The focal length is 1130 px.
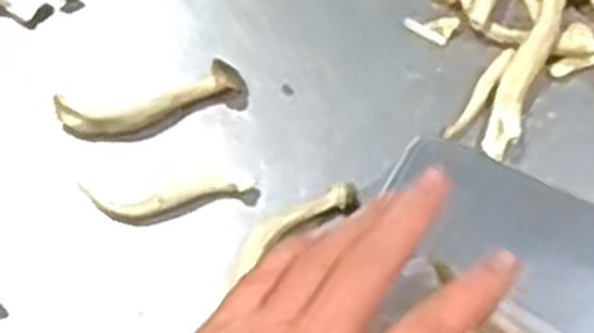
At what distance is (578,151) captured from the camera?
0.56 meters

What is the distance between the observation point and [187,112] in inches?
21.84

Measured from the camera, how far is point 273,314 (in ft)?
1.20

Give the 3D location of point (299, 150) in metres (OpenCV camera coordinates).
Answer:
(0.001, -0.008, 0.546)

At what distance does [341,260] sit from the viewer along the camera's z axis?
0.38 m

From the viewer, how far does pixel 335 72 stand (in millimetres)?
568

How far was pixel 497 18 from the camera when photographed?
1.914ft

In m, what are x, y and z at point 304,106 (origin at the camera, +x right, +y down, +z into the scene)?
(0.003, -0.029, 0.559)

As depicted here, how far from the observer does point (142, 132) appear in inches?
21.62

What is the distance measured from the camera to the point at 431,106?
558mm

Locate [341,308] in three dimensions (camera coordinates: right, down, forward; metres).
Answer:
(0.014, 0.045, 0.360)

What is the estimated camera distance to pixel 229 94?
0.56 m
